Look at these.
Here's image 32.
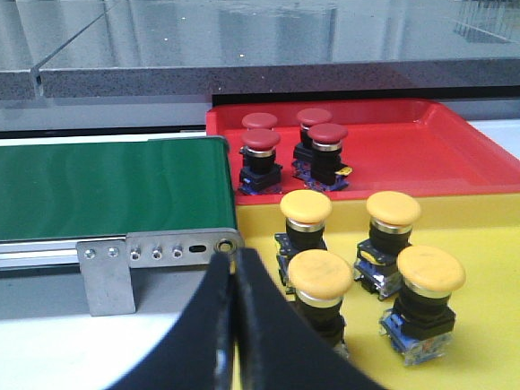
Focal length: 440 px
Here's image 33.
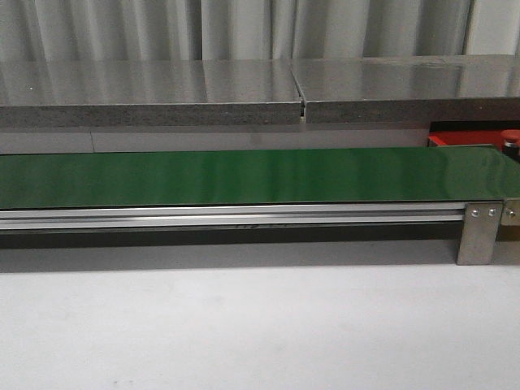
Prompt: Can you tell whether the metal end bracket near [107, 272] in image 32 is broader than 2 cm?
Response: yes

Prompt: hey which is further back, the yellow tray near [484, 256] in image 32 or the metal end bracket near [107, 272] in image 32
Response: the yellow tray

